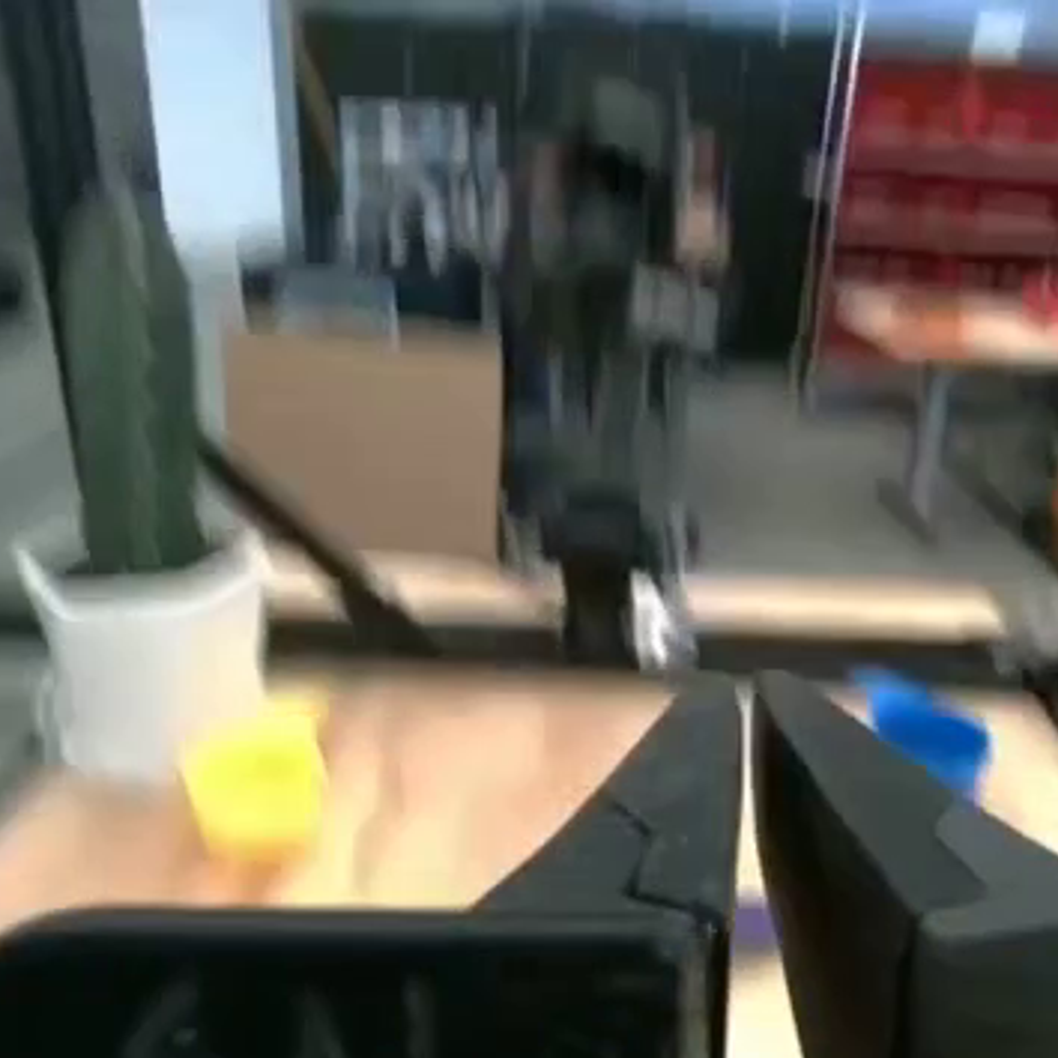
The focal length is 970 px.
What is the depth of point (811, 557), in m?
3.06
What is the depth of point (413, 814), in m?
0.60
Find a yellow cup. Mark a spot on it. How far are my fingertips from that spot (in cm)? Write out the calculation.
Where the fingertips would meet: at (739, 705), depth ≈ 10.9 cm
Yellow cup: at (252, 763), depth ≈ 58.3 cm
Ahead = object depth − fingertip depth = 58.3 − 10.9 = 47.4 cm
Right of the fingertips ≈ -25.0 cm
Down from the fingertips ≈ 11.7 cm
Straight-line distance = √(ahead² + right² + down²) = √(47.4² + (-25.0)² + 11.7²) = 54.9 cm
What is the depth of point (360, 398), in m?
2.12
